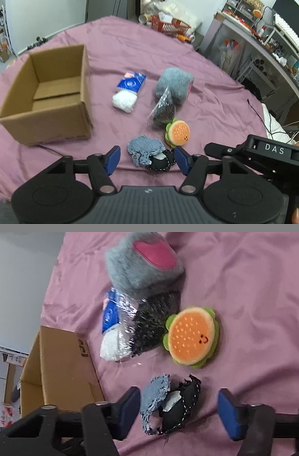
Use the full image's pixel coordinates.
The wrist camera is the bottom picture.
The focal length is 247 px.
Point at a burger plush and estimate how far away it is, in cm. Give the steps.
Position in the image: (192, 337)
Endpoints: (186, 365), (196, 307)
Size in the image = √((196 − 186)² + (365 − 307)²) = 59 px
Real size ≈ 5.8 cm
Distance = focal length × real size / size in the image = 247 × 5.8 / 59 = 24.3 cm
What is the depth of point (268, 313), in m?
0.210
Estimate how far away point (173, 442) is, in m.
0.243
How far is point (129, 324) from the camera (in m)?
0.254
